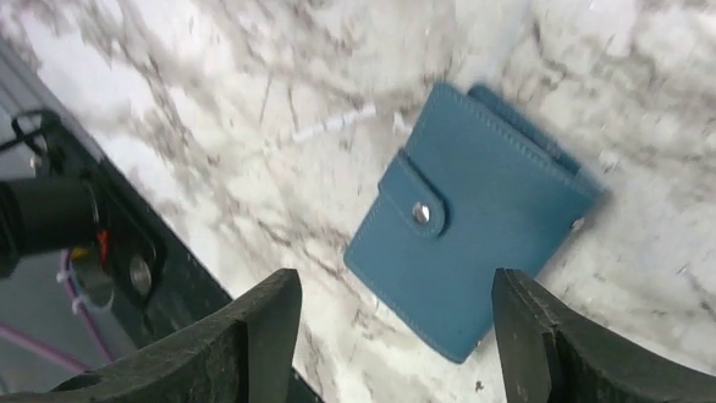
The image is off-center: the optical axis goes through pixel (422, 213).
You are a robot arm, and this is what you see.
Using camera axes x right, y up, z forward, what displacement in centimeters would take the gripper's fingertips to the silver snap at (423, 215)?

(0.7, 1.7, 7.8)

